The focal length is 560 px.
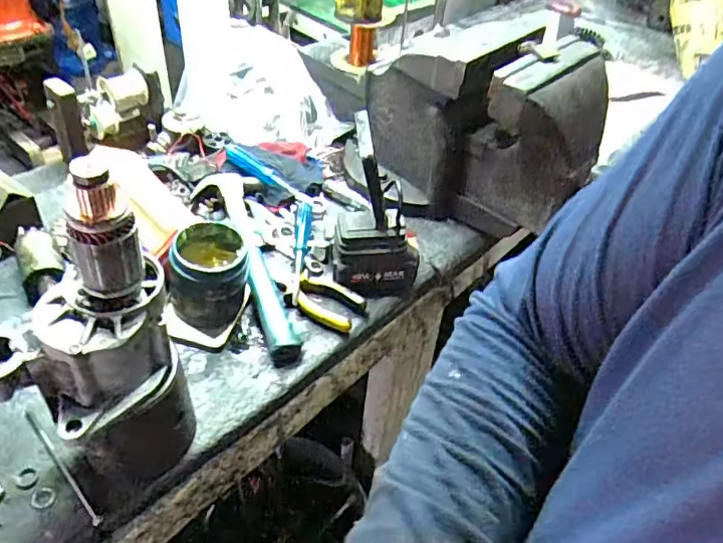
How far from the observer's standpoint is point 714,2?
112.2 cm

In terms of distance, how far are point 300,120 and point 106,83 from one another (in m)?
0.306

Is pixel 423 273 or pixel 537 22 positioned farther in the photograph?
pixel 537 22

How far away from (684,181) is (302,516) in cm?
94.4

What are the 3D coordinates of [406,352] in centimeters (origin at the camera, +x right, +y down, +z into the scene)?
(7.0, 12.6, 88.1)

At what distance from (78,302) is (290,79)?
59.7 cm

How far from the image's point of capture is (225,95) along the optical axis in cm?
103.0

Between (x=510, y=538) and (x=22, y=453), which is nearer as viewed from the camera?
(x=510, y=538)

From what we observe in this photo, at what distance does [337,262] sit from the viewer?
2.453ft

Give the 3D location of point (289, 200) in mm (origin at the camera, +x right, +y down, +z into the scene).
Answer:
(-112, -110, 879)

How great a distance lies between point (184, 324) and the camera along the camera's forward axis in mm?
705

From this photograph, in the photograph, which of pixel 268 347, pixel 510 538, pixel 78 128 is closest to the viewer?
pixel 510 538

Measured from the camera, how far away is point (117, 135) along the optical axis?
894 mm

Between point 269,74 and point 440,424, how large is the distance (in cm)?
83.5

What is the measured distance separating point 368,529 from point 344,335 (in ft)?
1.435

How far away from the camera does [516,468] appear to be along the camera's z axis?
300 millimetres

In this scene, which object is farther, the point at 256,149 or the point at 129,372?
the point at 256,149

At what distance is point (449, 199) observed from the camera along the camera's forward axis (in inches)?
34.72

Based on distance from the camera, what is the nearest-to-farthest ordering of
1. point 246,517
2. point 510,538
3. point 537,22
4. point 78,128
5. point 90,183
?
point 510,538, point 90,183, point 78,128, point 246,517, point 537,22

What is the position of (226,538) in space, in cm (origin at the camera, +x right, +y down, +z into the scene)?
(-22.1, 43.7, 92.6)

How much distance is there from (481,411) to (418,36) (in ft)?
4.104

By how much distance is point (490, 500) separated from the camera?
0.288m

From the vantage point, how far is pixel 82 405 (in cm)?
47.9
